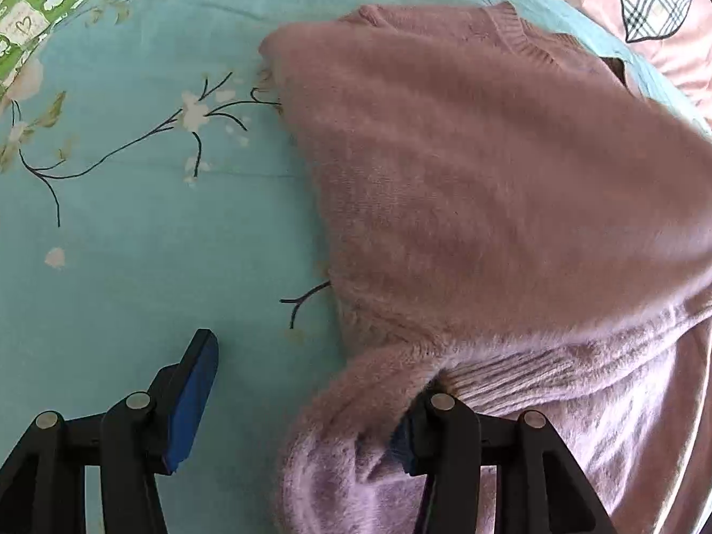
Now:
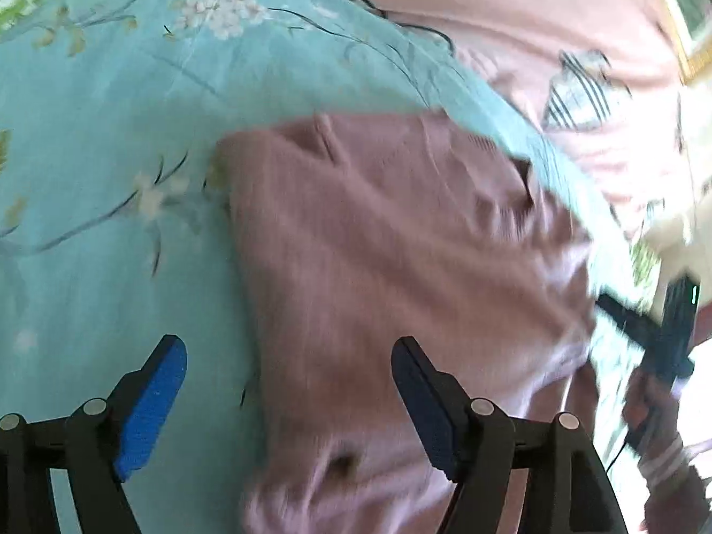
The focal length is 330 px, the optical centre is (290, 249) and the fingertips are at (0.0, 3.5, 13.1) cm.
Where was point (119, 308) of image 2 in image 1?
[159, 213]
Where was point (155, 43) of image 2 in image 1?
out of view
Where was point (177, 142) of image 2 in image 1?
[222, 62]
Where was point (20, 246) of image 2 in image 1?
[65, 174]
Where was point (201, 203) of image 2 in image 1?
[249, 106]
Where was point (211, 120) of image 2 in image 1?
[252, 38]
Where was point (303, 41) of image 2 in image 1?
out of view
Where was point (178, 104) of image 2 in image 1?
[220, 34]
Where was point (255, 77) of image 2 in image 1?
out of view
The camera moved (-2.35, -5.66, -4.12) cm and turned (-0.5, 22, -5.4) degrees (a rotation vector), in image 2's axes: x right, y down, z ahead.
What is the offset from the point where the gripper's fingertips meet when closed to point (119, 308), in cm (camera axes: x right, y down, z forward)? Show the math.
Match in image 1: (159, 213)
Lens distortion: significant, but it mostly cancels in the depth
Without the rotation = (159, 213) rotated by (0.5, -22, 5.4) degrees = (-19, 177)
Parallax in x = -19 - 119 = -138 px
Pixels from centre = -19 - 290 = -309 px
Depth = (focal length * move right - pixels from centre * move ahead) / parallax = (330 * (-2.35) - (-309) * (-4.12)) / (-138) = (-775.5 - 1273.08) / (-138) = -2048.58 / (-138) = 14.8 cm
Right of the camera: about -8.6 cm
Down from the camera: about 3.0 cm
From the fingertips = (right, down, depth) - fingertips = (-8.6, 3.0, 14.8) - (0.0, 3.5, 13.1) = (-8.6, -0.5, 1.7) cm
Between the fingers? no
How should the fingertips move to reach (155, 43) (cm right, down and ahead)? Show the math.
Match in image 1: out of view, so can't triangulate
Estimated depth: about 19.4 cm
Right of the camera: about -10.0 cm
Down from the camera: about -15.2 cm
From the fingertips = (right, down, depth) - fingertips = (-10.0, -15.2, 19.4) - (0.0, 3.5, 13.1) = (-10.0, -18.7, 6.3) cm
Between the fingers? no
